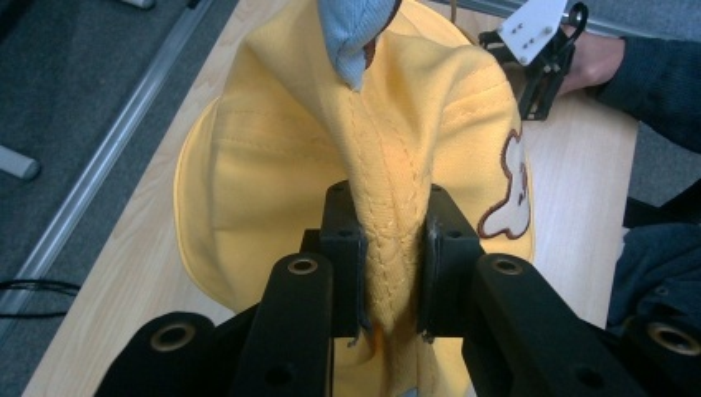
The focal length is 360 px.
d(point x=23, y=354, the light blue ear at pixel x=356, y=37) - 143.3 centimetres
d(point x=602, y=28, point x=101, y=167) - 176.3 centimetres
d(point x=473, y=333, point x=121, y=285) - 48.8 centimetres
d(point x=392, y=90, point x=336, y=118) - 2.5 centimetres
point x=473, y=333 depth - 7.5 centimetres
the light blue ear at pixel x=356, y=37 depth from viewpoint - 7.7 centimetres
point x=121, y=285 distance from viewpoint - 44.3 centimetres
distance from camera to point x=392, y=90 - 10.2 centimetres
